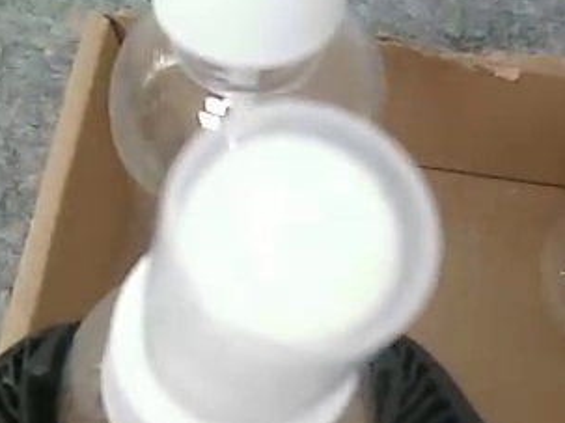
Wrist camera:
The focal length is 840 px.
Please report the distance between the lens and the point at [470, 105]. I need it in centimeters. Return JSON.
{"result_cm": 19.5}

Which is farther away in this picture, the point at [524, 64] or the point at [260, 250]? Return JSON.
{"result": "point at [524, 64]"}

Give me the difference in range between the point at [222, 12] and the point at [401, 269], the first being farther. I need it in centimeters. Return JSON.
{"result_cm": 3.0}

